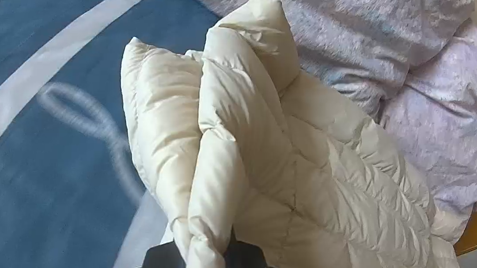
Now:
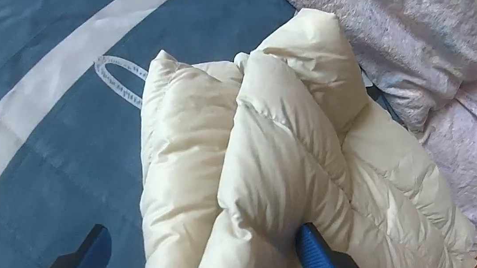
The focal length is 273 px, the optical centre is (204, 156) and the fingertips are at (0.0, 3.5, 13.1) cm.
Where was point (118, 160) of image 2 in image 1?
[61, 170]
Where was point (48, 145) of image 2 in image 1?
[2, 160]
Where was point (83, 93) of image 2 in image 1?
[29, 118]
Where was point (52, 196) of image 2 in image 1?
[6, 204]
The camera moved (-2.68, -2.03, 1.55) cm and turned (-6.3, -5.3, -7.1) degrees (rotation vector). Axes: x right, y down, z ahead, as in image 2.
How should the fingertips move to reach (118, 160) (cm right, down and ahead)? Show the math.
Same point in image 1: (61, 170)
Lens distortion: large, but it mostly cancels out here
Without the rotation = (61, 170) rotated by (6.3, 5.3, 7.1) degrees = (92, 124)
Parallax in y = 124 - 160 = -36 px
Pixels from centre = 124 - 156 = -32 px
Depth = (focal length * move down - pixels from centre * move ahead) / parallax = (273 * (-2.03) - (-32) * 1.55) / (-36) = (-554.19 - (-49.6)) / (-36) = -504.59 / (-36) = 14.0 cm
Right of the camera: about -4.6 cm
Down from the camera: about 0.2 cm
Offset = (right, down, depth) - fingertips = (-4.6, 0.2, 14.0) - (0.0, 3.5, 13.1) = (-4.6, -3.3, 0.9) cm
Is that point where the fingertips would close? no
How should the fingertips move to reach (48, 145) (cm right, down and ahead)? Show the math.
Same point in image 1: (2, 160)
Lens distortion: large, but it mostly cancels out here
Without the rotation = (2, 160) rotated by (6.3, 5.3, 7.1) degrees = (40, 108)
Parallax in y = 108 - 145 = -37 px
Pixels from centre = 108 - 156 = -48 px
Depth = (focal length * move down - pixels from centre * move ahead) / parallax = (273 * (-2.03) - (-48) * 1.55) / (-37) = (-554.19 - (-74.4)) / (-37) = -479.79 / (-37) = 13.0 cm
Right of the camera: about -8.4 cm
Down from the camera: about -0.6 cm
Offset = (right, down, depth) - fingertips = (-8.4, -0.6, 13.0) - (0.0, 3.5, 13.1) = (-8.4, -4.1, -0.1) cm
Is that point where the fingertips would close? no
